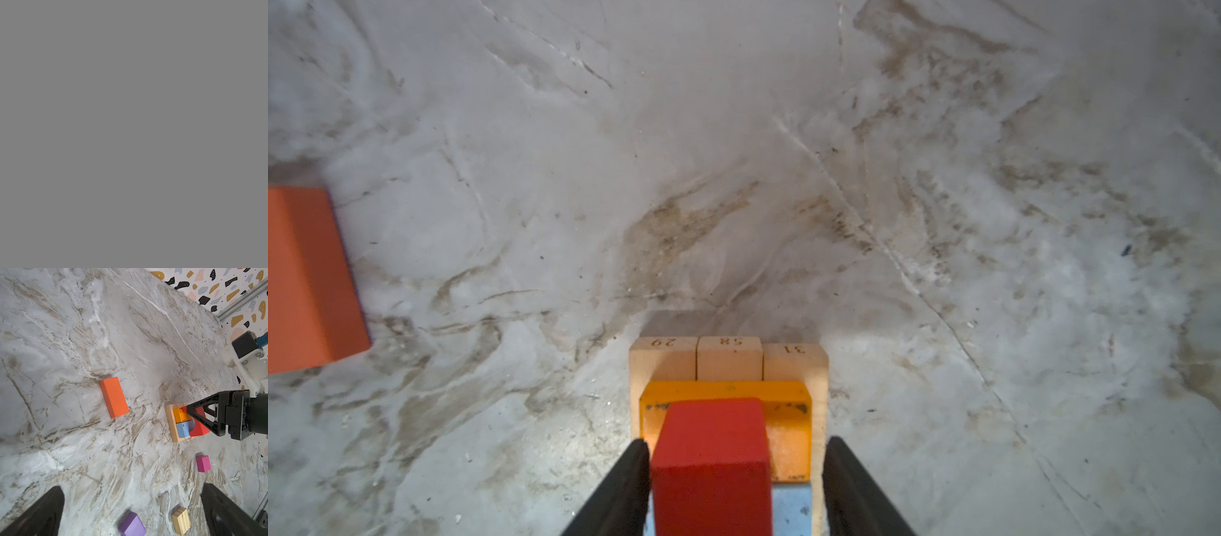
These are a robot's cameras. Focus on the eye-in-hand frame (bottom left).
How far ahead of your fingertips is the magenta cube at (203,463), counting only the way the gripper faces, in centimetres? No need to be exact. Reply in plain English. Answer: Measured along the approach axis, the fingertips are short of the magenta cube at (203,463) by 19 cm.
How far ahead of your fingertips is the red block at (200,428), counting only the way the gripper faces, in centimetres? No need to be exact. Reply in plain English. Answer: Measured along the approach axis, the fingertips are short of the red block at (200,428) by 19 cm.
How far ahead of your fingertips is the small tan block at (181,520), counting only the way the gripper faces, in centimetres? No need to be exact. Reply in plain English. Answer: Measured along the approach axis, the fingertips are short of the small tan block at (181,520) by 10 cm.
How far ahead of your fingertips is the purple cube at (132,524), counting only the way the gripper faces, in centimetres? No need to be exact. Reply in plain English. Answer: Measured along the approach axis, the fingertips are short of the purple cube at (132,524) by 6 cm.
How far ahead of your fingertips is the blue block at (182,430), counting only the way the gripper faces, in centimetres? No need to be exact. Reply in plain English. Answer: Measured along the approach axis, the fingertips are short of the blue block at (182,430) by 19 cm.
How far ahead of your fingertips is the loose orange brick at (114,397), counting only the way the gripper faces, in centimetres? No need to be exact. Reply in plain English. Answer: Measured along the approach axis, the fingertips are short of the loose orange brick at (114,397) by 17 cm.
